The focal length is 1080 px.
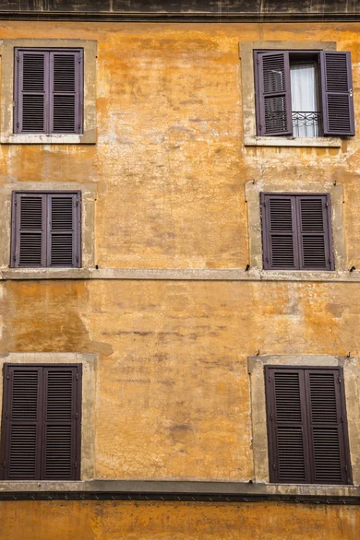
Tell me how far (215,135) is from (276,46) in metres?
2.13

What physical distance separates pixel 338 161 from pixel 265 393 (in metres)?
4.42

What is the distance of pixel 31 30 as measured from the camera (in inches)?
780

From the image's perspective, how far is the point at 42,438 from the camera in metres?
17.4

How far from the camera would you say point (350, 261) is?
60.8 ft

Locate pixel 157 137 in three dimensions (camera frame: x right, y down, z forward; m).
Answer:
(-0.40, -2.35, 19.18)

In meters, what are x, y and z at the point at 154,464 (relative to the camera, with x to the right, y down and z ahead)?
(-0.41, 3.12, 17.30)

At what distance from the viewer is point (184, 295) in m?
18.2

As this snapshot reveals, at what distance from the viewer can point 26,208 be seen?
1866 cm

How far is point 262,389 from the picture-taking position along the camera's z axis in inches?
699

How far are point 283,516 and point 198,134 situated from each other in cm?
680

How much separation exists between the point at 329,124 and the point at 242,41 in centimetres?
228

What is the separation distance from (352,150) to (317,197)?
1.15 metres

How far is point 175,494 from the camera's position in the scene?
17.1 metres

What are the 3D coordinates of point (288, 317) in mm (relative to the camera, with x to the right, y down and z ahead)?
(1820, 798, 18153)

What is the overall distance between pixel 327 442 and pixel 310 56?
23.5 ft

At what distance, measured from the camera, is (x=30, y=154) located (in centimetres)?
1894

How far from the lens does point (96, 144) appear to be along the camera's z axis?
19.1 m
